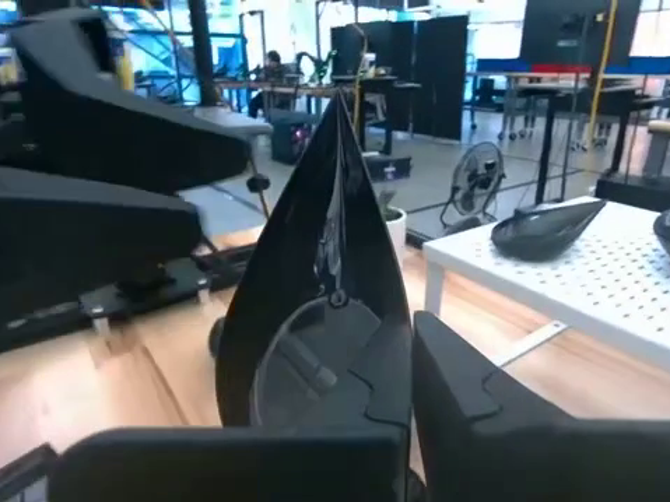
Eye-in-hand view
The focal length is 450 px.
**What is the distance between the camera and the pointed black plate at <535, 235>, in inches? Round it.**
12in

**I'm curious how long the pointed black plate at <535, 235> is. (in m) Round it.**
0.07m

